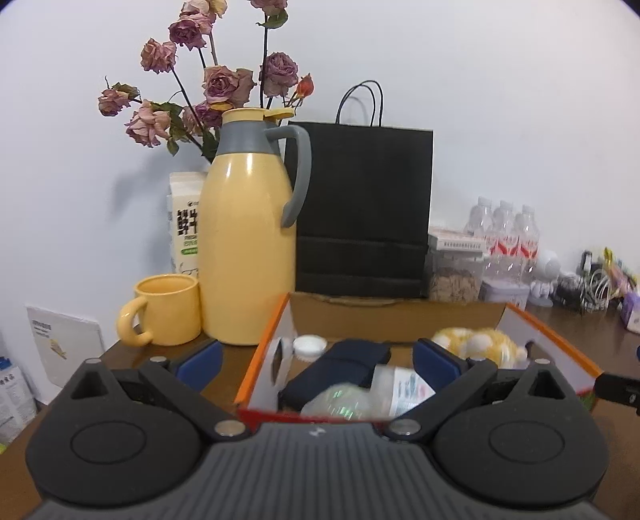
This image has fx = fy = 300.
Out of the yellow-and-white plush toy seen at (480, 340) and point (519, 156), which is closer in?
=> Looks like the yellow-and-white plush toy seen at (480, 340).
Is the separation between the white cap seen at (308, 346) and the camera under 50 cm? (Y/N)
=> Y
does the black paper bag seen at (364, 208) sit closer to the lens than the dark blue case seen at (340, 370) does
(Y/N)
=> N
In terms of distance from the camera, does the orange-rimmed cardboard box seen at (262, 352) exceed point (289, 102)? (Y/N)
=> N
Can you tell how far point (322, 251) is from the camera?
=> I'd estimate 0.511 m.
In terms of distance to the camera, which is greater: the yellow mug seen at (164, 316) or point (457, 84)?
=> Point (457, 84).
